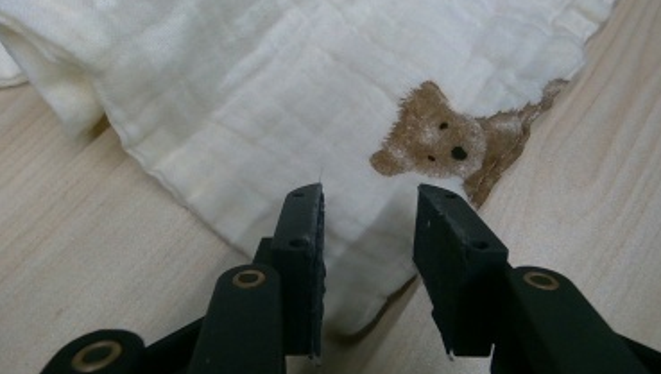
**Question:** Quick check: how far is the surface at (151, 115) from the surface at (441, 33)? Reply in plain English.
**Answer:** Roughly 4.1 in in a straight line.

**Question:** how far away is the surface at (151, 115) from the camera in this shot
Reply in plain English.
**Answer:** About 4.7 in from the camera.

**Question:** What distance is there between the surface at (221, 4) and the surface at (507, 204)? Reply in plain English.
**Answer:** About 4.5 in apart.

